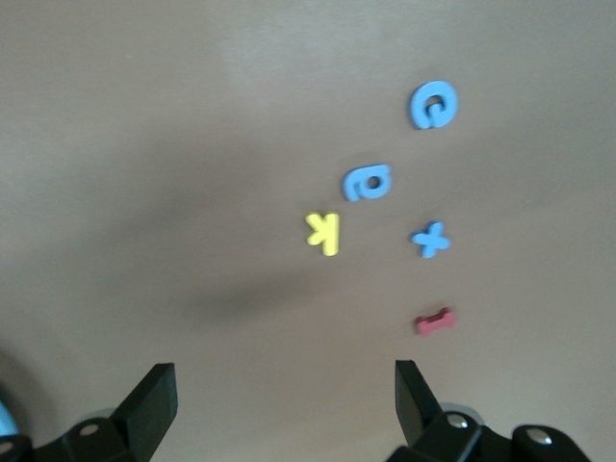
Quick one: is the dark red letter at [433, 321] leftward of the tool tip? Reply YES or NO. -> NO
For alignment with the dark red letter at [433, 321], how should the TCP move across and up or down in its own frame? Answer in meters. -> right: 0.119, then down: 0.035
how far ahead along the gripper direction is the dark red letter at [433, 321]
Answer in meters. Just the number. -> 0.152
